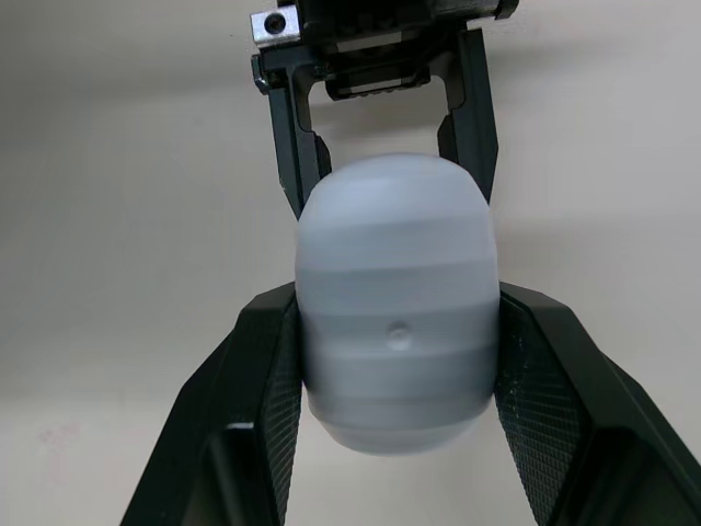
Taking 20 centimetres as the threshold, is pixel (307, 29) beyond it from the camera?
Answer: No.
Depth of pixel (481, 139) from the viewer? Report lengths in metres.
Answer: 0.140
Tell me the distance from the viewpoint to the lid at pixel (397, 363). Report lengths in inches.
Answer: 3.0
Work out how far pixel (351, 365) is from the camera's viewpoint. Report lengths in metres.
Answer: 0.078
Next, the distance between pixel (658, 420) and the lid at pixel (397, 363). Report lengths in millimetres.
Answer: 39
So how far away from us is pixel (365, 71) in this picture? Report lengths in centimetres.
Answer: 15.8
